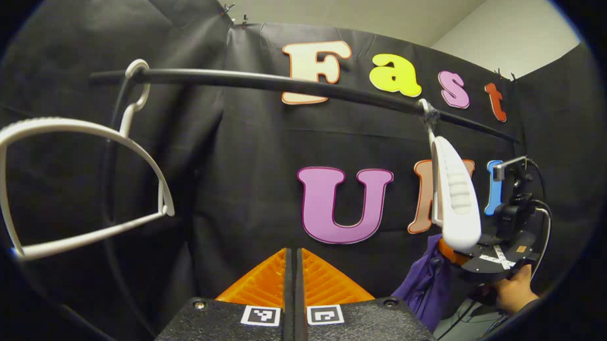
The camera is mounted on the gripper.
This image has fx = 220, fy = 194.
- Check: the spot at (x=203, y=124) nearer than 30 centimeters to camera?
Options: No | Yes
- No
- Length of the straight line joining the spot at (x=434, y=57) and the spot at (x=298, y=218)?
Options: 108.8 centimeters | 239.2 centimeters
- 108.8 centimeters
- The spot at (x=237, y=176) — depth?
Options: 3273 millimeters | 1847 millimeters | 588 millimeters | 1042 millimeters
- 588 millimeters
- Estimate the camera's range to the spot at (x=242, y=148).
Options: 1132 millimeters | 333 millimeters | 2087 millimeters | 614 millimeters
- 614 millimeters
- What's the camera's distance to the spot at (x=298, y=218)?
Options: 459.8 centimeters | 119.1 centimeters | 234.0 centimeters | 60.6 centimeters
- 60.6 centimeters
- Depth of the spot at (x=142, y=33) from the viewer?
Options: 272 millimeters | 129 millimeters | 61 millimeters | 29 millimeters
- 272 millimeters
